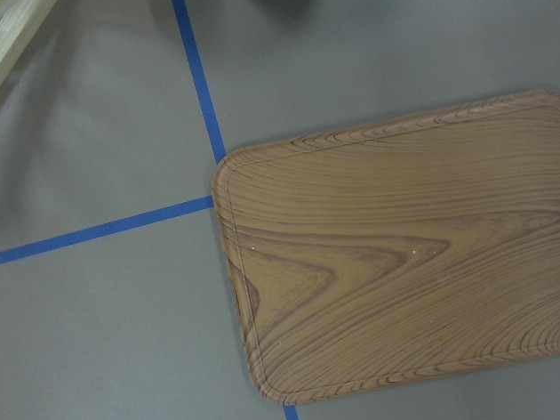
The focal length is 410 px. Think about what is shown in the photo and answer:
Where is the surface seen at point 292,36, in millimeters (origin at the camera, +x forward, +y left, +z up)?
(343, -11, 144)

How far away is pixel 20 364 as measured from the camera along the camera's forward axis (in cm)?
35.6

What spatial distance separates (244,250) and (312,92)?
0.465 feet

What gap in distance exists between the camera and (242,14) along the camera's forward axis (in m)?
0.343

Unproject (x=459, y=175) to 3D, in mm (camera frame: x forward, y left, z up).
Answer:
(334, -145, 28)

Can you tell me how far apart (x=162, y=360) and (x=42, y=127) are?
0.222 m

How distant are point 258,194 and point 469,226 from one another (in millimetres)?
174

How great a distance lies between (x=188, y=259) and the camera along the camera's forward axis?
0.350 metres

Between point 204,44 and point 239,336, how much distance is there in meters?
0.247

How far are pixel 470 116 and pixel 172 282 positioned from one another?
0.920 ft

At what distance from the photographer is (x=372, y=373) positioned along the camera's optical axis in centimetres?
34.2

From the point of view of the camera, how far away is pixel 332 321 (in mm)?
340

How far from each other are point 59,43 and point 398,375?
397 mm

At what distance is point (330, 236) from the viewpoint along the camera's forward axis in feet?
1.106

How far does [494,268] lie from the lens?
13.26 inches

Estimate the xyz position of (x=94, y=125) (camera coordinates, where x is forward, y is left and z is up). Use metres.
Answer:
(0.348, 0.156, 0.071)

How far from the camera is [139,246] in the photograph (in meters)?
0.351

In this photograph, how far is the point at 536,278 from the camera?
337 mm
